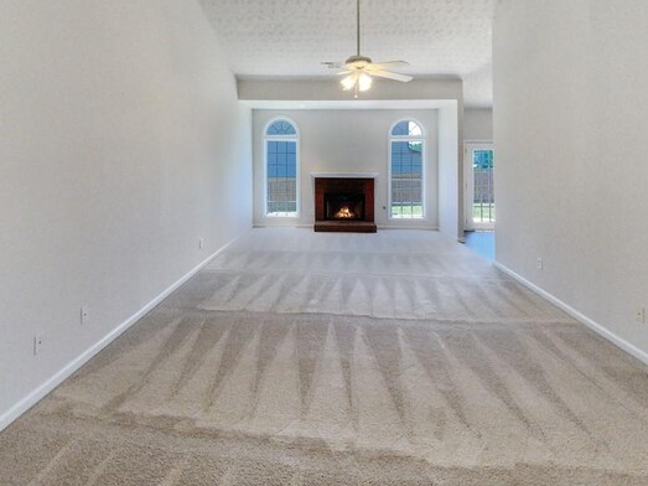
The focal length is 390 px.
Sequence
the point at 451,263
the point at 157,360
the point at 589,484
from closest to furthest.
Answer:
the point at 589,484
the point at 157,360
the point at 451,263

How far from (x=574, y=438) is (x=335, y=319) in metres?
1.76

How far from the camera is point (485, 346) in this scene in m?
2.64

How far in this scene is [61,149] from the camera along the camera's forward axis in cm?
213

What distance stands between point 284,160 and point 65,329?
24.9 feet

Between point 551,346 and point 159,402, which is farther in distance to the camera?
point 551,346

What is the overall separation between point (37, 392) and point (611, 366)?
318 cm

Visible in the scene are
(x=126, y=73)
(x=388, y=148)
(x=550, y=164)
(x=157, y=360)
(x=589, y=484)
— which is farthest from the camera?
(x=388, y=148)

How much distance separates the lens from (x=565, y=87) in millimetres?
3227

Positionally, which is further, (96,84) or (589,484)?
(96,84)

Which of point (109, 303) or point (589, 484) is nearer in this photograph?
point (589, 484)

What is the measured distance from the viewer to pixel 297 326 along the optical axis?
9.78 feet

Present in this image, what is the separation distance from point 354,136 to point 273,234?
313 cm

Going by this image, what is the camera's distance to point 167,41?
373 cm

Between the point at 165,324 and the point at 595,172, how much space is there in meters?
3.39

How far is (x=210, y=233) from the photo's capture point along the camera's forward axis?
5390mm

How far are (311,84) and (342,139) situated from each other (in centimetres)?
171

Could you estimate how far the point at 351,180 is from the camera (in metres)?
9.19

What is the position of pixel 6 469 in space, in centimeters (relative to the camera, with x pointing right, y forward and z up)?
(-122, 149, -87)

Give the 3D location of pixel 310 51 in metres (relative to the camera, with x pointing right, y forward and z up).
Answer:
(-0.22, 6.16, 3.02)

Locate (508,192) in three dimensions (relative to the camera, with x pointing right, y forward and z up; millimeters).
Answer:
(2174, 4658, 594)

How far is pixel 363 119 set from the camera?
29.9 feet

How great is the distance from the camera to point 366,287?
4080 millimetres
